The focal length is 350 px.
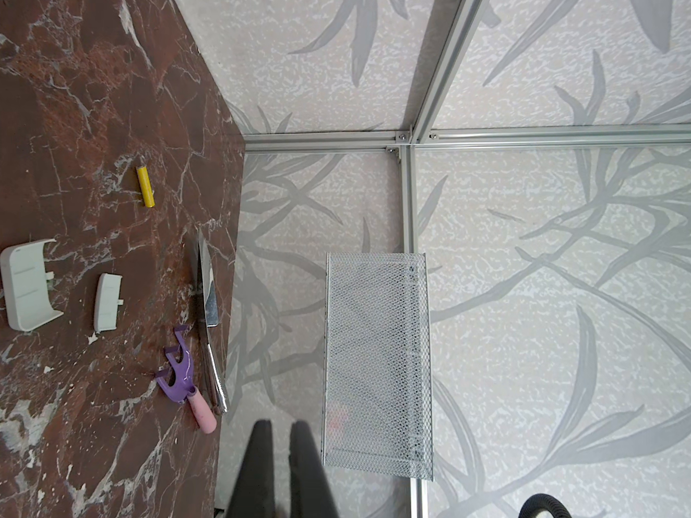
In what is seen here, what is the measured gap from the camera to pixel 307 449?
3.25 inches

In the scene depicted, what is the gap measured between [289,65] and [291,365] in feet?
1.779

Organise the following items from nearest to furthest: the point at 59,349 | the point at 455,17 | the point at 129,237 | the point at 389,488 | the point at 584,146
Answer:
1. the point at 59,349
2. the point at 129,237
3. the point at 455,17
4. the point at 389,488
5. the point at 584,146

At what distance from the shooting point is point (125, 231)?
327 mm

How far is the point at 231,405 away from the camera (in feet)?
2.334

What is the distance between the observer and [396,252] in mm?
781

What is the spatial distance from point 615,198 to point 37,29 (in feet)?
3.170

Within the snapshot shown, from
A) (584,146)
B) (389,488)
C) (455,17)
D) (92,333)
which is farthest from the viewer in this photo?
(584,146)

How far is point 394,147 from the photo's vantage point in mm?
803

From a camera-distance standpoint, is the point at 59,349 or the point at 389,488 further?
the point at 389,488

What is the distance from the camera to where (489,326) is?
2.493ft

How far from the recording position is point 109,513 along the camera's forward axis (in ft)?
1.050

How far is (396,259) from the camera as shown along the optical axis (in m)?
0.703

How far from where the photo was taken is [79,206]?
0.261 metres

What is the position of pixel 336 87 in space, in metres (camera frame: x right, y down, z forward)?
(-0.019, -0.303, 0.653)

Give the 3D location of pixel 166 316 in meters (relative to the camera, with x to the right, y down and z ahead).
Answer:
(-0.230, 0.069, 0.421)

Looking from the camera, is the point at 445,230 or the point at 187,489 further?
the point at 445,230

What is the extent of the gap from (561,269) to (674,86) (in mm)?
340

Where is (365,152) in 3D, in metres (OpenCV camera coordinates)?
(0.041, -0.231, 0.815)

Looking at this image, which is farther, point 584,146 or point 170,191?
point 584,146

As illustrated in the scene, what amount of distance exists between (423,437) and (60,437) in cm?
55.9

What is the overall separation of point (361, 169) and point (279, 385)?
18.72 inches

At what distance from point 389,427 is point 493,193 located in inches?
19.58
